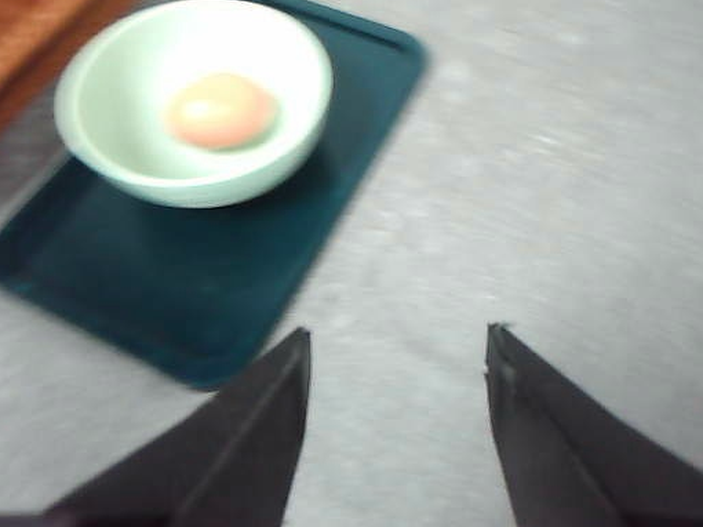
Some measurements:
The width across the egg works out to 62 millimeters.
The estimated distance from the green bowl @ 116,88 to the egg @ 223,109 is 59 millimeters.
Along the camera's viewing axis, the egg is 363 millimeters out.
